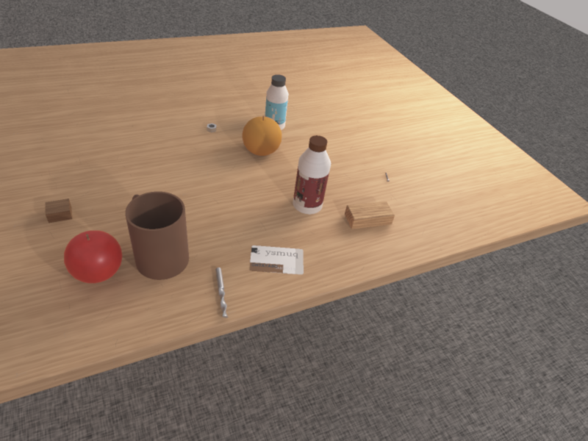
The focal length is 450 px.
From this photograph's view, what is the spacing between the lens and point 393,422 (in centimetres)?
150.7

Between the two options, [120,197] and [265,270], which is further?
[120,197]

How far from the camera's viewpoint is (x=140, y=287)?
0.668m

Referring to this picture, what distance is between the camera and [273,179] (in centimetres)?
88.0

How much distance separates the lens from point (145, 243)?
625 mm

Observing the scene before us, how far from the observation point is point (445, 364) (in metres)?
1.687

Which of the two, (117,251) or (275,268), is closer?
(117,251)

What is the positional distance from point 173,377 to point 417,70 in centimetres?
126.2

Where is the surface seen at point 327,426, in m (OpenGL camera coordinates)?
(0.109, -0.675, -1.475)

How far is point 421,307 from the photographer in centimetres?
186.4

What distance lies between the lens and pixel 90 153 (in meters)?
0.878

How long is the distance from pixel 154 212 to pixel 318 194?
0.278 m

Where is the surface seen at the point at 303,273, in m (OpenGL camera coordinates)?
(0.015, -0.084, -0.719)

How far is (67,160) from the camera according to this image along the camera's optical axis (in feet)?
2.807

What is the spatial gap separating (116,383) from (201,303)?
104.9 cm

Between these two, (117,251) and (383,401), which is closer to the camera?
(117,251)

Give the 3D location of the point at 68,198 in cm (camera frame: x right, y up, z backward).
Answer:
(-37.8, 3.6, -75.6)

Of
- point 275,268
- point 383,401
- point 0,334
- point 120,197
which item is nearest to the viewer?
point 0,334

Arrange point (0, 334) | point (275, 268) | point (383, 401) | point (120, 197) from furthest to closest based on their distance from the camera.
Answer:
point (383, 401) → point (120, 197) → point (275, 268) → point (0, 334)

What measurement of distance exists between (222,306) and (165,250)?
11.5 cm

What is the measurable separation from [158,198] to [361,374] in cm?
120.2

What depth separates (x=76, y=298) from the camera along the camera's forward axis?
642mm

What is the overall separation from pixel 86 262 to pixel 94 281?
0.036 meters
